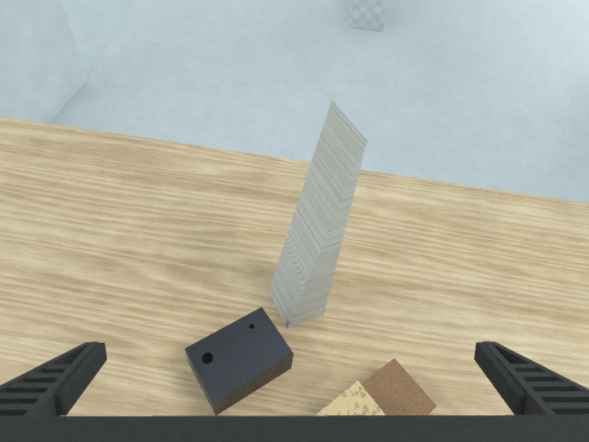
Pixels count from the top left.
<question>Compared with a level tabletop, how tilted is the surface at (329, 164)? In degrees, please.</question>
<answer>79 deg</answer>
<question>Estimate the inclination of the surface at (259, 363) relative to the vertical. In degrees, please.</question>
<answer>90 deg</answer>
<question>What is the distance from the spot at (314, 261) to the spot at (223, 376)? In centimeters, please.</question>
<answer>11 cm</answer>
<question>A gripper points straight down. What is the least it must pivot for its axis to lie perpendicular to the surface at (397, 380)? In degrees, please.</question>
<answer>0 deg</answer>
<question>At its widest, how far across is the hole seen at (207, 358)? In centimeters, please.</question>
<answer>1 cm</answer>
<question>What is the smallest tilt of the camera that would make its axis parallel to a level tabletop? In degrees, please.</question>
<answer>48 deg</answer>
